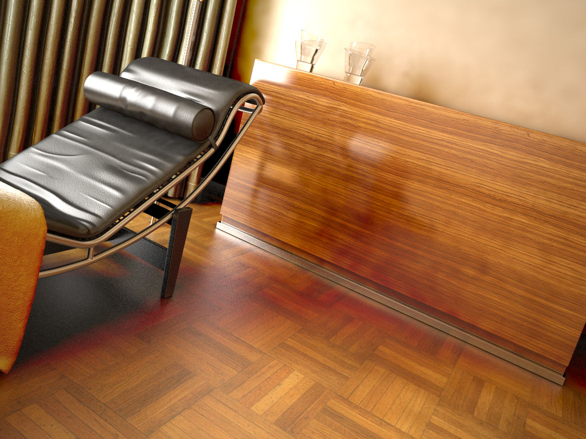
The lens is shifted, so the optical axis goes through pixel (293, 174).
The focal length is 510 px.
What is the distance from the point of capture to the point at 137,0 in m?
2.68

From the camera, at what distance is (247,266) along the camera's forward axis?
2.27m

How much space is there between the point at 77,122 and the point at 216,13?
1.13 meters

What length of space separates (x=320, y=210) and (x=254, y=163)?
418 mm

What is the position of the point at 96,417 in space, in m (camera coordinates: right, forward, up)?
(-0.47, 1.20, -0.58)

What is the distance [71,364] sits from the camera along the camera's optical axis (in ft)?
4.45

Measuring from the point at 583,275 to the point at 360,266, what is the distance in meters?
0.87

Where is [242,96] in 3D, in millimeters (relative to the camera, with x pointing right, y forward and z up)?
(-191, 1905, 293)

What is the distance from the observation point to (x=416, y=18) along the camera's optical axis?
2518 millimetres

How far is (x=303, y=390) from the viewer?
4.92 ft

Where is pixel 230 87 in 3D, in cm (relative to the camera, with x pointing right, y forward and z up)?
(-23, 189, 32)

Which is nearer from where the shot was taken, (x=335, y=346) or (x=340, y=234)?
(x=335, y=346)

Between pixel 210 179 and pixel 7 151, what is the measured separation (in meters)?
1.48

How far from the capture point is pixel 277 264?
2381 millimetres

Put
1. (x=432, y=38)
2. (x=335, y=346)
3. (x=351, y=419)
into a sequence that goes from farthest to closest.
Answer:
(x=432, y=38)
(x=335, y=346)
(x=351, y=419)

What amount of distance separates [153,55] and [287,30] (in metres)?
0.76

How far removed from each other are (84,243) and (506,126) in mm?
1550

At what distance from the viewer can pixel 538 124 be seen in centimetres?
229

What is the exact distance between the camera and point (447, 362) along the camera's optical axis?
73.8 inches

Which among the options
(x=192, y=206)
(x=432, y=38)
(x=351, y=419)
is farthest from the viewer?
(x=192, y=206)

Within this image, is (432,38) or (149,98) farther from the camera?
(432,38)

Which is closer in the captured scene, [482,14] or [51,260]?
[51,260]

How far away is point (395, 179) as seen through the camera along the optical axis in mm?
2167
